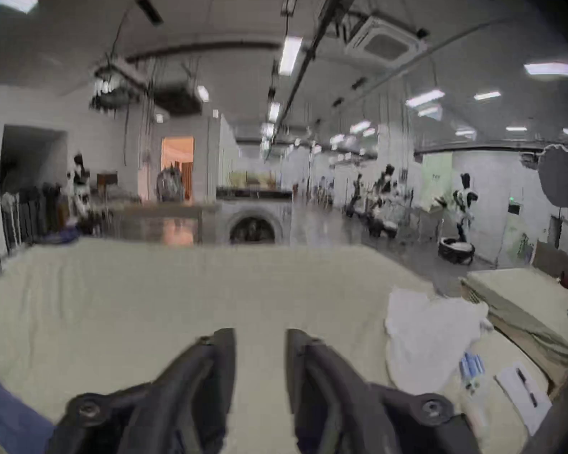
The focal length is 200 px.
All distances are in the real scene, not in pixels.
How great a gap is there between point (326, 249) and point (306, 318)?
0.58 meters

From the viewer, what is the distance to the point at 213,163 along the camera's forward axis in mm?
5962

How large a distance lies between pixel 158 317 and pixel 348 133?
29.348 ft

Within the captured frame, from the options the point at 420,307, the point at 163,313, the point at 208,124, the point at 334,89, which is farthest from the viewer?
the point at 334,89

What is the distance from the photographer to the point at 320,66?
550.8 cm

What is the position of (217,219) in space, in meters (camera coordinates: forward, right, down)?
(1.475, -0.497, -0.061)

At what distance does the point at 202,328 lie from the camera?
1.245ft

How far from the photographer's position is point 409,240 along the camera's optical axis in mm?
4020

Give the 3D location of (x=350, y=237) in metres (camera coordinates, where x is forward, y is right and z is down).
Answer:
(4.216, 1.419, 0.198)

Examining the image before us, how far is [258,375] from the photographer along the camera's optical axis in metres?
0.28

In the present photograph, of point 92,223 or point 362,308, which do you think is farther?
point 92,223

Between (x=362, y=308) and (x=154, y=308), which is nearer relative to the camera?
(x=154, y=308)

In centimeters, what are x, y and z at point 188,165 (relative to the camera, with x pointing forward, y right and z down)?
(590.2, -300.2, -202.7)

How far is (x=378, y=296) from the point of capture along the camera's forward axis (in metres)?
0.56

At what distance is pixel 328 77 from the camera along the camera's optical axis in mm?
6291

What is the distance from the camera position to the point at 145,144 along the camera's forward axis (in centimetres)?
508.3

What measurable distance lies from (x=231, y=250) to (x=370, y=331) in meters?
0.66

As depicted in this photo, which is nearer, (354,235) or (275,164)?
(354,235)

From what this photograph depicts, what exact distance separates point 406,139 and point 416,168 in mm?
985

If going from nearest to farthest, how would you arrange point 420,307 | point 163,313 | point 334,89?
point 163,313
point 420,307
point 334,89

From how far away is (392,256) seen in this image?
2.99 m

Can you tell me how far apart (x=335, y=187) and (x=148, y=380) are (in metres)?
8.38

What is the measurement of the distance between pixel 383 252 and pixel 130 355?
3.54m
